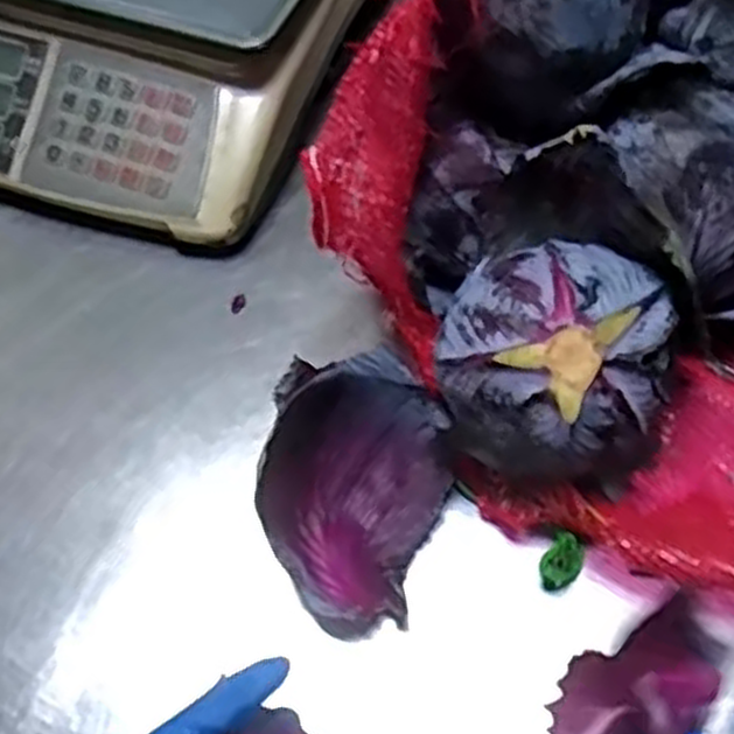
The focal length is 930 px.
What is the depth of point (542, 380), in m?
0.462
